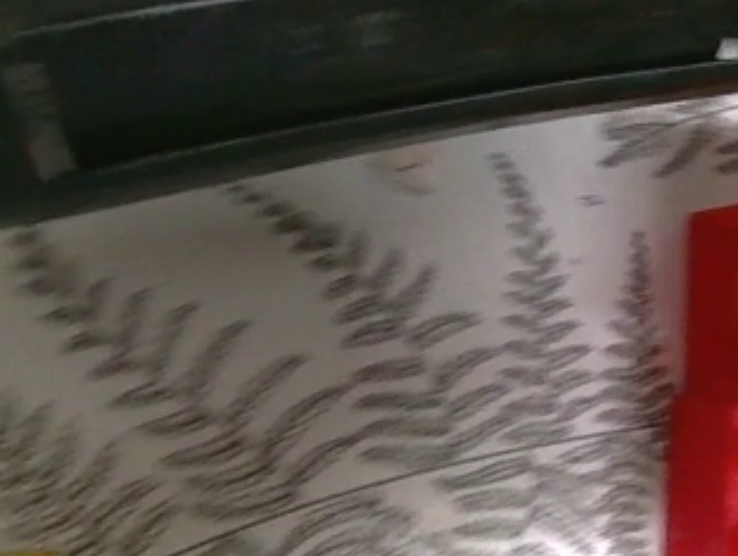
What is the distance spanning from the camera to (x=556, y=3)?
11.2 centimetres

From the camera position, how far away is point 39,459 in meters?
0.135

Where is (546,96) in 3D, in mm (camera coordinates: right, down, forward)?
(24, -24, 119)

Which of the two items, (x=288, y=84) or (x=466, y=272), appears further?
(x=466, y=272)

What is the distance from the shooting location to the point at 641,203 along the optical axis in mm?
155

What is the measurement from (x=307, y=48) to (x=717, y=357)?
0.085 metres

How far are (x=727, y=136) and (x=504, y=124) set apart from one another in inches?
2.30

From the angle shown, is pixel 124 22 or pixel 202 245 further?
pixel 202 245

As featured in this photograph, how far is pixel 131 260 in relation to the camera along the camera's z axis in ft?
0.455

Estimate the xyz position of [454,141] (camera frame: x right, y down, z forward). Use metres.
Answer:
(0.014, -0.022, 0.149)

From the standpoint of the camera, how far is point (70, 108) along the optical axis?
0.102 metres

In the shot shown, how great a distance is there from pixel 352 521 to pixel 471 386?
0.028m

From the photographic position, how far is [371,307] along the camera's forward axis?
14.5 cm

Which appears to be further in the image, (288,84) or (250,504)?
(250,504)

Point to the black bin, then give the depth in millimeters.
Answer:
[383,10], 106 millimeters

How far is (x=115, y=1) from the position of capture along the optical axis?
0.097 meters

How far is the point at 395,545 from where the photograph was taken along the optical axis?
0.144 m

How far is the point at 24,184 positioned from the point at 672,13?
3.21 inches
